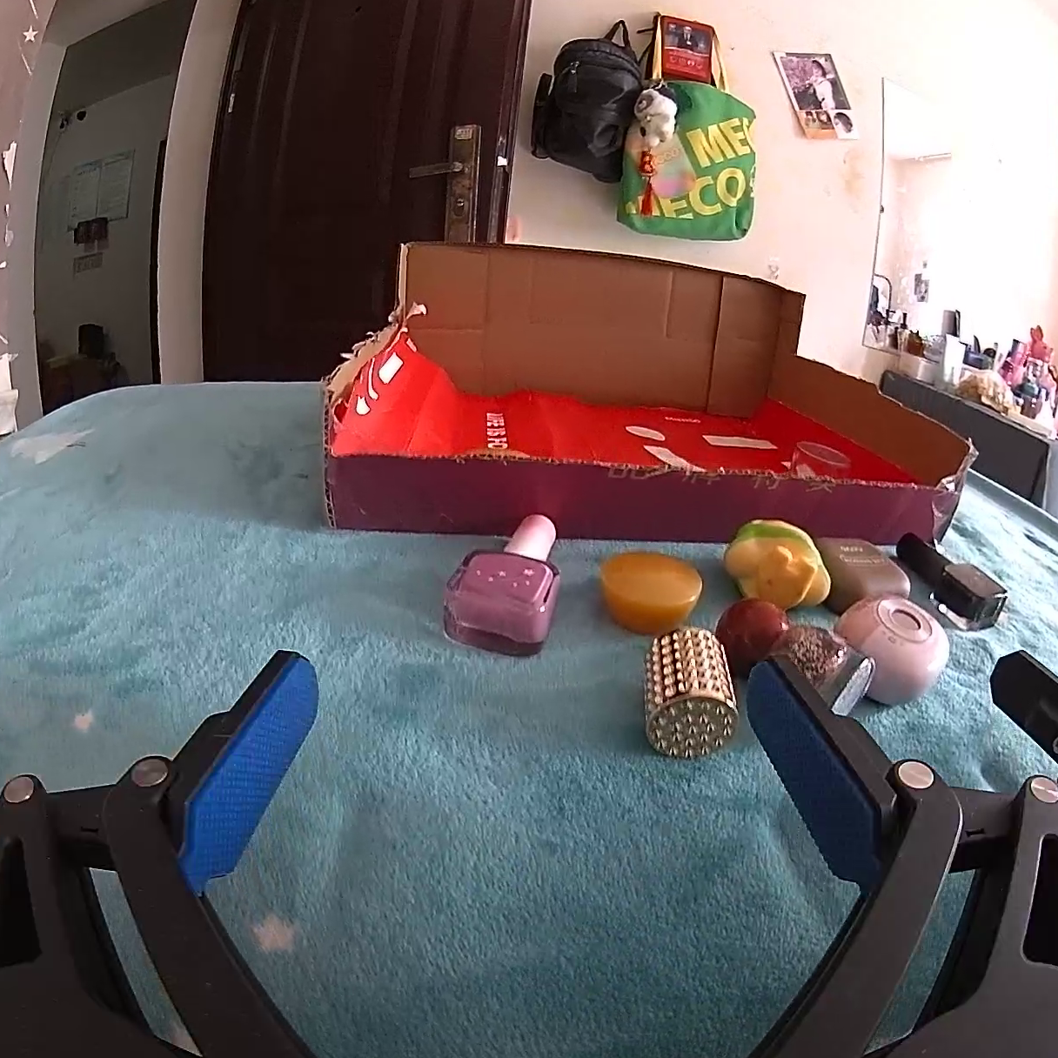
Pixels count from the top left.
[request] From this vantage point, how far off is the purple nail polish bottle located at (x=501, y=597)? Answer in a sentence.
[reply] The distance from the camera to the purple nail polish bottle located at (x=501, y=597) comes out to 16.8cm.
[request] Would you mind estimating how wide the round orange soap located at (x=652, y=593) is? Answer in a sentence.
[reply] The breadth of the round orange soap located at (x=652, y=593) is about 3.5cm.
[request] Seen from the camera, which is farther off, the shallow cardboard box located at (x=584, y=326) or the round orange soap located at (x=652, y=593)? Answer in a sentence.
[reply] Of the shallow cardboard box located at (x=584, y=326) and the round orange soap located at (x=652, y=593), the one farther from the camera is the shallow cardboard box.
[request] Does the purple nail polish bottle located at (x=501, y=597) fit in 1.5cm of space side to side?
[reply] No.
